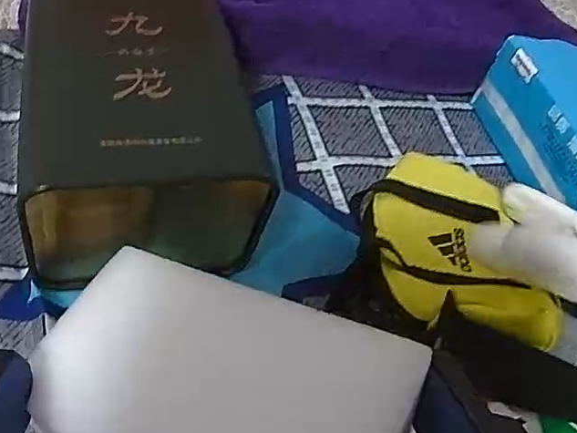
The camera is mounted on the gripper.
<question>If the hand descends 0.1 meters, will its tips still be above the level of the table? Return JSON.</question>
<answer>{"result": false}</answer>
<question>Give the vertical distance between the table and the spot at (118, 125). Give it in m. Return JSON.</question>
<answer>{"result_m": 0.060}</answer>
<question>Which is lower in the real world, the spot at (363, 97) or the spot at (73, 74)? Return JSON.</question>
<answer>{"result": "spot at (363, 97)"}</answer>
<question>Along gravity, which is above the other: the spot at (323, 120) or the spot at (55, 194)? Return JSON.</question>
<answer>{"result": "spot at (55, 194)"}</answer>
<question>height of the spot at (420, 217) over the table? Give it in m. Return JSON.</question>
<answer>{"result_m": 0.021}</answer>
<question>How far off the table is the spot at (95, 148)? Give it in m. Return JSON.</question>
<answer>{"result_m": 0.060}</answer>
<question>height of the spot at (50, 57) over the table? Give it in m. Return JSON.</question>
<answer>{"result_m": 0.060}</answer>
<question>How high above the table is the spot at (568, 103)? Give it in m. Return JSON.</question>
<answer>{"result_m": 0.055}</answer>
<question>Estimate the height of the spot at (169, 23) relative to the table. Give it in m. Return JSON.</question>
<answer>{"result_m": 0.061}</answer>
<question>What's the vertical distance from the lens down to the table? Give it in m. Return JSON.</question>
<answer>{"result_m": 0.184}</answer>
